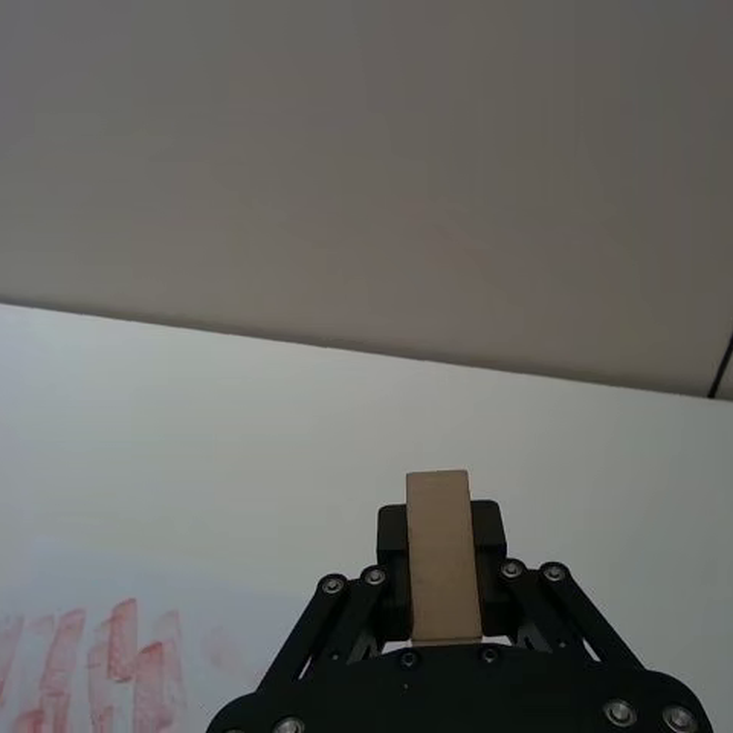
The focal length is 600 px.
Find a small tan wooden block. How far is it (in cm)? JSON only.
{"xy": [446, 611], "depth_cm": 14.8}
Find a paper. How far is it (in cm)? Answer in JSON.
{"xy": [100, 642], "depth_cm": 28.9}
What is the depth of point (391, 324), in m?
0.432
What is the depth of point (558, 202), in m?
0.345
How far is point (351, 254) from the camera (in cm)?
40.1
